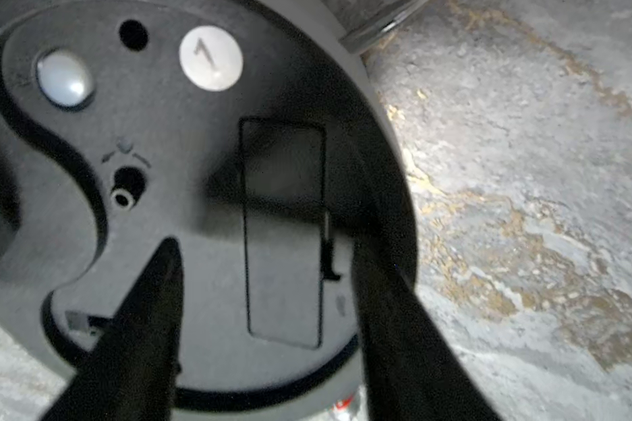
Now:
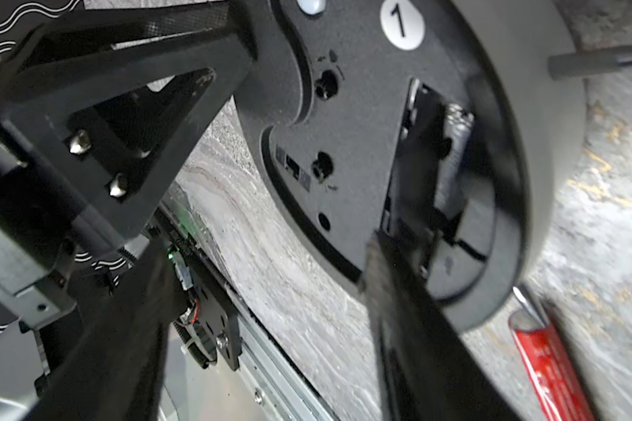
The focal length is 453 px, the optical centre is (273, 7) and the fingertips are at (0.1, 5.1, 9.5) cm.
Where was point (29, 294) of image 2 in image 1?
out of view
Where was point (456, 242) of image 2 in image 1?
[338, 275]
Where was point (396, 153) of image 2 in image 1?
[246, 217]
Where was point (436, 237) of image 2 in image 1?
[322, 280]
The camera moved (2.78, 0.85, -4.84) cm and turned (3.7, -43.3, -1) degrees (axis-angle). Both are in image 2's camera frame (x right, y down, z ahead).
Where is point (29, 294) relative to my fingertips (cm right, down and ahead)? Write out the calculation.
Same point in image 1: out of view, so can't triangulate
Estimated depth ≈ 14.6 cm
Right of the camera ≈ -7.9 cm
Down from the camera ≈ 8.6 cm
From the fingertips = (right, down, depth) − fingertips = (-7.9, 8.6, 14.6) − (0.1, 5.1, 9.5) = (-8.0, 3.5, 5.1) cm
If I closed now, would that point be between the fingertips? no
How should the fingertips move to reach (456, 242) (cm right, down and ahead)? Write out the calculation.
Same point in image 1: (338, 275)
Lens distortion: small
With the camera's turn undone = (338, 275) rotated by (-3.7, 43.3, 1) degrees = (855, 504)
Parallax in x = 855 − 456 = 399 px
Pixels from centre = 855 − 273 = 582 px
Depth = (focal length × move right − pixels from centre × move ahead) ÷ parallax = (453 × 2.78 − 582 × (-4.84)) ÷ 399 = (1259.34 − (-2816.88)) ÷ 399 = 4076.22 ÷ 399 = 10.2 cm
Right of the camera ≈ 4.2 cm
Down from the camera ≈ 4.9 cm
From the fingertips = (right, down, depth) − fingertips = (4.2, 4.9, 10.2) − (0.1, 5.1, 9.5) = (4.1, -0.2, 0.7) cm
If I closed now, would that point be between the fingertips? maybe
